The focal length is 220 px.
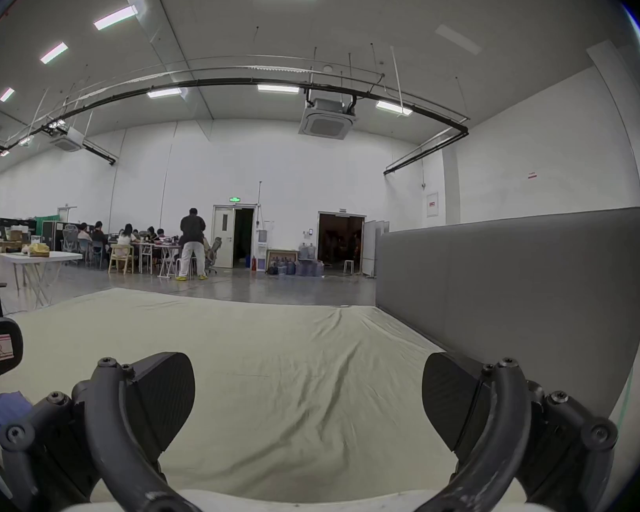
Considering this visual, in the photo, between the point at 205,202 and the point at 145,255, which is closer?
the point at 145,255

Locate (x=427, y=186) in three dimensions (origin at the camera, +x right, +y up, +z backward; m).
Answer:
(4.261, 2.702, -7.896)

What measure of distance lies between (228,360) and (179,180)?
782.1cm

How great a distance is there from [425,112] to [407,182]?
4581 millimetres

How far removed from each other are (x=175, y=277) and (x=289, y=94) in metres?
5.937

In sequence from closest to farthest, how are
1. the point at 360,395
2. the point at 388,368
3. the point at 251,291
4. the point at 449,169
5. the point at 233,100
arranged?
the point at 360,395, the point at 388,368, the point at 251,291, the point at 233,100, the point at 449,169

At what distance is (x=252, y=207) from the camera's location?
22.789 ft

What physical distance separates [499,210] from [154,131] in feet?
40.084

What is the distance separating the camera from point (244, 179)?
6.865 metres

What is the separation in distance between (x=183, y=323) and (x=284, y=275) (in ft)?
18.313

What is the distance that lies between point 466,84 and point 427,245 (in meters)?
6.371

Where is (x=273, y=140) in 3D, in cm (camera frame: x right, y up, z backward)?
(-157.2, 400.7, -697.2)

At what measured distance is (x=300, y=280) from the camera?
6.038m

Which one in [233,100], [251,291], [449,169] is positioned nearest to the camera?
[251,291]

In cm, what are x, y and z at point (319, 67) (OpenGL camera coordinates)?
(6.4, 461.2, -419.5)

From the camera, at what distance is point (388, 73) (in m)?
4.212

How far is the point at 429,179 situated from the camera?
305.15 inches

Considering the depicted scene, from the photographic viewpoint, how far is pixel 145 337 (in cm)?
66.5

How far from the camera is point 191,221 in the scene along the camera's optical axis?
4.279 meters

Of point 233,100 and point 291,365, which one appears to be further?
point 233,100

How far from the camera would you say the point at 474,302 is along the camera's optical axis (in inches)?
25.61

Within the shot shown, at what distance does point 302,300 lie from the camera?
3885 millimetres

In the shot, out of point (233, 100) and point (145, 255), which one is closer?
point (145, 255)
